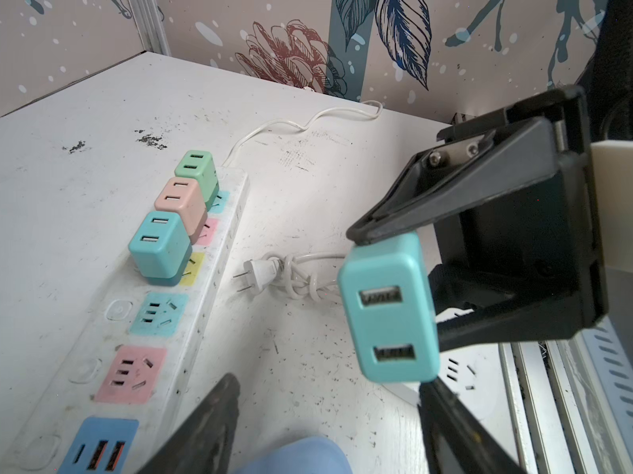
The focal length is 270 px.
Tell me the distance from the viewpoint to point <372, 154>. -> 44.2 centimeters
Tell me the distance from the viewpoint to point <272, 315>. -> 25.9 centimeters
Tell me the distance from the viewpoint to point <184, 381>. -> 20.8 centimeters
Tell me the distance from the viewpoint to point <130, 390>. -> 18.8 centimeters
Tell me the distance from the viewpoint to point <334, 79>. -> 59.8 centimeters
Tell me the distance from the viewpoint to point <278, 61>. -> 60.5 centimeters
